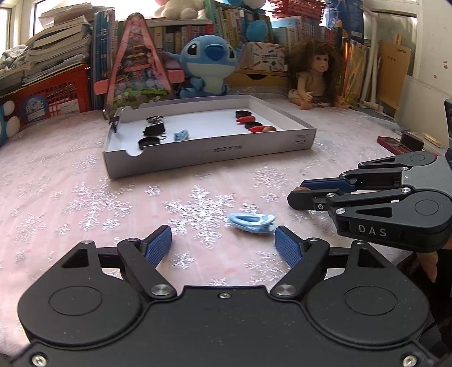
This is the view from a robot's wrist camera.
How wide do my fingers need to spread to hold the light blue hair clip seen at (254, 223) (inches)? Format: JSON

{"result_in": 0.6}

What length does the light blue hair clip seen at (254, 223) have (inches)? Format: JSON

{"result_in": 1.4}

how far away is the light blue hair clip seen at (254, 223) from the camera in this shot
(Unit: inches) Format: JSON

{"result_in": 6.5}

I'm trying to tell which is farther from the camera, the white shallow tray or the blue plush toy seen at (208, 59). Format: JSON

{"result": "blue plush toy"}

